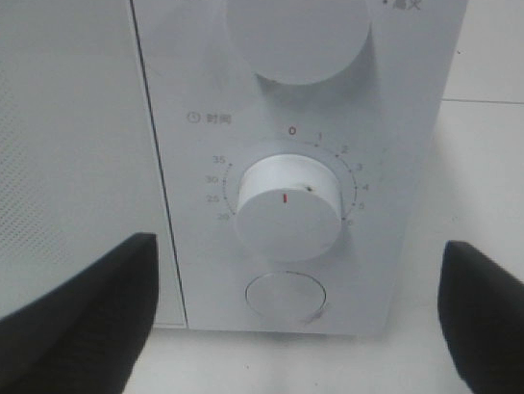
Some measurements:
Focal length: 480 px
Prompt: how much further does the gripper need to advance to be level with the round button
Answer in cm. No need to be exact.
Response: The along-axis distance from the fingertips to the round button works out to 7 cm.

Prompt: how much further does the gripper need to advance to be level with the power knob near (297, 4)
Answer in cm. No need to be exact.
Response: The along-axis distance from the fingertips to the power knob near (297, 4) works out to 2 cm.

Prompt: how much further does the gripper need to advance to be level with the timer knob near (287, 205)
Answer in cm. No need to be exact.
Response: The along-axis distance from the fingertips to the timer knob near (287, 205) works out to 4 cm.

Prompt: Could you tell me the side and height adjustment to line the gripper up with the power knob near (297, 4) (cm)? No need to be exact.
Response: For the TCP to aim directly at the power knob near (297, 4), the required in-plane correction is 0 cm to the left and 6 cm up.

